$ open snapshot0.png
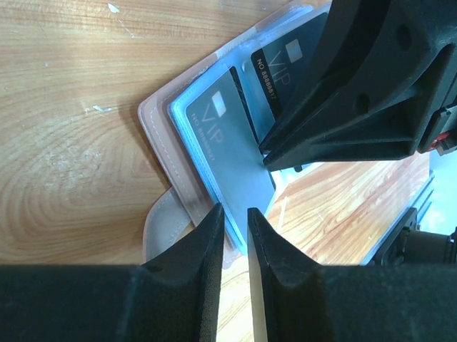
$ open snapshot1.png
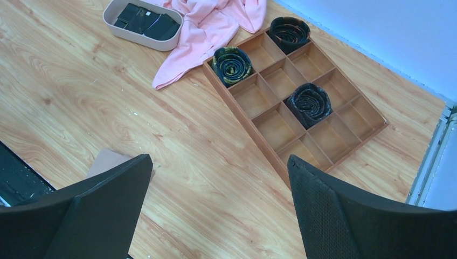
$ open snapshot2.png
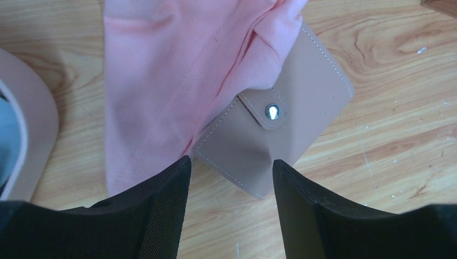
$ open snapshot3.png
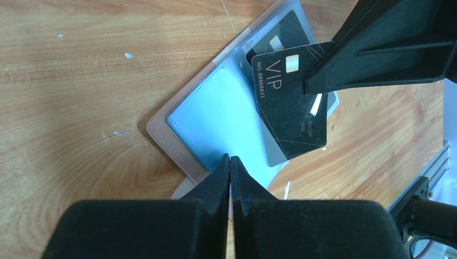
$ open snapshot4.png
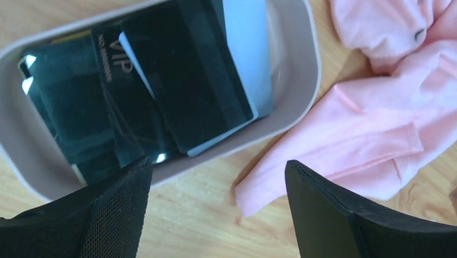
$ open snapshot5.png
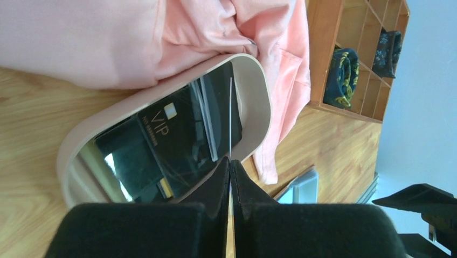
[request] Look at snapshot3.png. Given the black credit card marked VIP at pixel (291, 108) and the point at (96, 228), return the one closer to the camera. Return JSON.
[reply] {"answer": "point at (96, 228)"}
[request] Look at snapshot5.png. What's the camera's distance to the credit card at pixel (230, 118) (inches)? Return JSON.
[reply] {"answer_in": 9.7}
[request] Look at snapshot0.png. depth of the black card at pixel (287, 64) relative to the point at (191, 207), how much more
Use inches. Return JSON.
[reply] {"answer_in": 1.0}
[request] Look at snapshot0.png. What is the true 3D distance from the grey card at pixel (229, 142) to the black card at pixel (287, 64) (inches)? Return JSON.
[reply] {"answer_in": 2.4}
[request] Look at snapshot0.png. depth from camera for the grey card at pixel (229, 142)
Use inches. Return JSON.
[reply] {"answer_in": 6.2}
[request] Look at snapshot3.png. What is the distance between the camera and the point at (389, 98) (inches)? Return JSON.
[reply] {"answer_in": 13.0}
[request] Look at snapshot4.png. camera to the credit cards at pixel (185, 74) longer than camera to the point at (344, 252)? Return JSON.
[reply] {"answer": true}
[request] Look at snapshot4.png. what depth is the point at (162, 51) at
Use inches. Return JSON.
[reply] {"answer_in": 6.5}
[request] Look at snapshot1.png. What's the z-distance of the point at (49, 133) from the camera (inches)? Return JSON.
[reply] {"answer_in": 19.2}
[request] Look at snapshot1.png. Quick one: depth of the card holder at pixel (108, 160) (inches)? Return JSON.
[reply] {"answer_in": 18.3}
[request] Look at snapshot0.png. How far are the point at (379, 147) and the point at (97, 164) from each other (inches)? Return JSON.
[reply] {"answer_in": 5.5}
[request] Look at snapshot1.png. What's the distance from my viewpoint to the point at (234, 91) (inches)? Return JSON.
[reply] {"answer_in": 20.5}
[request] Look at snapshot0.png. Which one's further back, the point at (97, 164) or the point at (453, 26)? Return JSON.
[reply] {"answer": "point at (97, 164)"}
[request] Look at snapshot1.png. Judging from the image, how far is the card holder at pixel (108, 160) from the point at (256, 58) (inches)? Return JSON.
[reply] {"answer_in": 16.1}
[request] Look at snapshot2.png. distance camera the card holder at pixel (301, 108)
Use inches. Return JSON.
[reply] {"answer_in": 6.0}
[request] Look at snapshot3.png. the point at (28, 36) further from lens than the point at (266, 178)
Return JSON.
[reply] {"answer": false}
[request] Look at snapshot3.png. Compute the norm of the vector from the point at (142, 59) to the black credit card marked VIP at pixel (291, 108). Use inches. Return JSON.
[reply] {"answer_in": 4.0}
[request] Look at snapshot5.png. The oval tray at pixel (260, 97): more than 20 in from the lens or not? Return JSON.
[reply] {"answer": false}
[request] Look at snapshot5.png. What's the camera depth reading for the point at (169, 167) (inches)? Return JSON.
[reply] {"answer_in": 7.6}
